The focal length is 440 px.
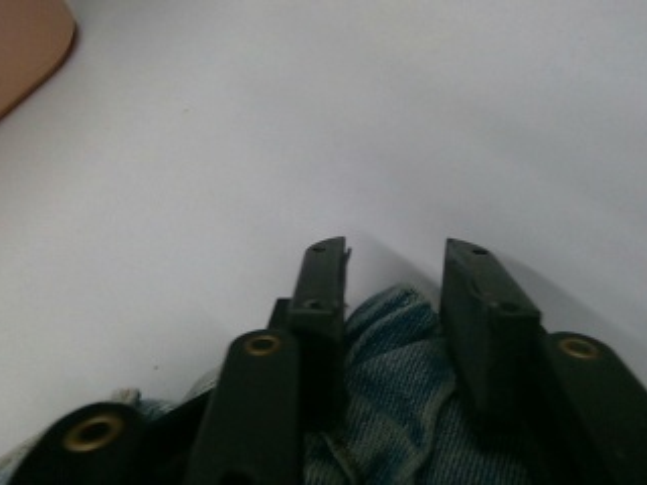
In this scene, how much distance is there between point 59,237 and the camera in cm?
14.9

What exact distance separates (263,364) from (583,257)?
85 mm

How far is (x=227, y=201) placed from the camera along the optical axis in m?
0.139

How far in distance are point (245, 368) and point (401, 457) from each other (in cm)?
3.6

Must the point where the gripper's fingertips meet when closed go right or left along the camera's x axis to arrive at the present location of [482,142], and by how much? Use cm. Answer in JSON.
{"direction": "right", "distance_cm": 3.0}

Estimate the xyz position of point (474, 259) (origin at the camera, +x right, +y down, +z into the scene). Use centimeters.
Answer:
(3.0, 0.3, 8.5)

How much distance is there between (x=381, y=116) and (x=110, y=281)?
98 mm

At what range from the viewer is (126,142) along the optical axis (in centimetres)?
16.0

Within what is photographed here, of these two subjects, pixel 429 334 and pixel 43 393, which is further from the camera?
pixel 43 393

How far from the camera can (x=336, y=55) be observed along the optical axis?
0.504 feet

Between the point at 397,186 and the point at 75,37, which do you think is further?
the point at 75,37

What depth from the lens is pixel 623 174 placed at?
0.111m

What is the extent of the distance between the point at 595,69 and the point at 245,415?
0.137 meters

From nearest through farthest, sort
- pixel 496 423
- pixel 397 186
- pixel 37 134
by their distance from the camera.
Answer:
pixel 496 423 < pixel 397 186 < pixel 37 134

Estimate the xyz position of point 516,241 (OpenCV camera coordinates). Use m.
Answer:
(0.050, 0.000, 0.111)

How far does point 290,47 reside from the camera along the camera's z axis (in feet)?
0.528

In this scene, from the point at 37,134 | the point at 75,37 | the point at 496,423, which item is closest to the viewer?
the point at 496,423

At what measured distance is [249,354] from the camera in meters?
0.067

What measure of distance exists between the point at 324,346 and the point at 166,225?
0.086m

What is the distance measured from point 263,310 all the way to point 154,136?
0.080 m

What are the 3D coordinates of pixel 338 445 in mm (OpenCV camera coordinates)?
(3, 38, 82)

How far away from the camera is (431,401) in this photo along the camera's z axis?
0.082 m

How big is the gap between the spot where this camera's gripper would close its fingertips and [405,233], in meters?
0.015

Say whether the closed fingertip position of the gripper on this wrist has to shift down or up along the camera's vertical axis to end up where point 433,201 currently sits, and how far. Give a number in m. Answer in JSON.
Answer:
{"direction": "up", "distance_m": 0.020}

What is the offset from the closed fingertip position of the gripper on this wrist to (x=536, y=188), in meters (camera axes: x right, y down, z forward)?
(0.042, -0.023, 0.004)

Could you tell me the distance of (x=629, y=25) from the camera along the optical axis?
13.0 centimetres

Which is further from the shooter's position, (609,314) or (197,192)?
(197,192)
